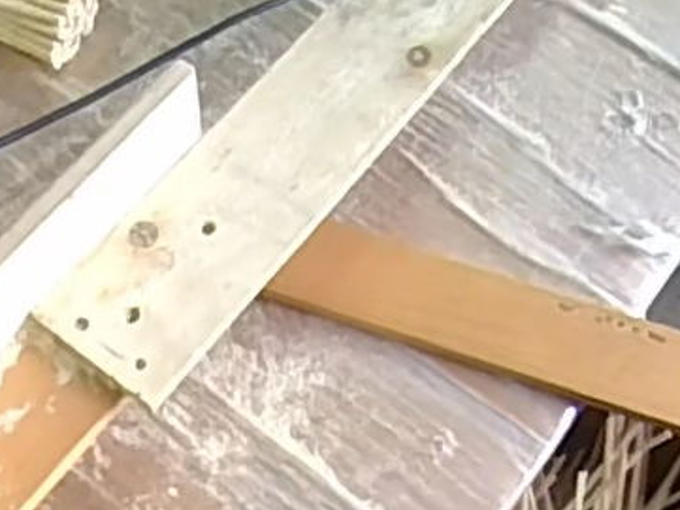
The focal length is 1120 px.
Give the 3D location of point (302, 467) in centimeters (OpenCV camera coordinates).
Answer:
(-2.2, 12.2, 64.0)

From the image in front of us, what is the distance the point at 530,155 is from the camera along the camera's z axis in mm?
744

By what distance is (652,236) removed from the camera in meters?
0.724

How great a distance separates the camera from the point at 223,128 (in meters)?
0.582

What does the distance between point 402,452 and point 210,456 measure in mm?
111

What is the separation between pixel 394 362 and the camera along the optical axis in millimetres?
673

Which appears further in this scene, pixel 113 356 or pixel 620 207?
pixel 620 207

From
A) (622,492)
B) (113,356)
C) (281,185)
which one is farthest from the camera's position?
(622,492)

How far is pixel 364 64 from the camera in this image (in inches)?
23.84

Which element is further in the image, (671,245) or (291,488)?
(671,245)

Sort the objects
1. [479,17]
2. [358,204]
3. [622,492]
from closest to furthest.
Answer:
[479,17]
[358,204]
[622,492]

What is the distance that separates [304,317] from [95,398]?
195 mm

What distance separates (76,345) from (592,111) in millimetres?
402

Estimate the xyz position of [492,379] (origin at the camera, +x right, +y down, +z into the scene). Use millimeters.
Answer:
(89, 73, 667)

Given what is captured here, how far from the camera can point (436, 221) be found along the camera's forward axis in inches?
28.17

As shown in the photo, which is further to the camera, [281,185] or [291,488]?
[291,488]

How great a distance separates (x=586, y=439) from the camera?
3.610ft

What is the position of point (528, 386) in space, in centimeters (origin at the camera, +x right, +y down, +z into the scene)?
(11.0, 7.7, 66.6)

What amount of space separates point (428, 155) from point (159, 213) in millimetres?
241

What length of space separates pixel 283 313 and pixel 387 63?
0.560 ft

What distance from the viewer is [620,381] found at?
2.148 feet

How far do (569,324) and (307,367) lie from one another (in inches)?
6.20

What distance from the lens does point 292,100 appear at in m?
0.593
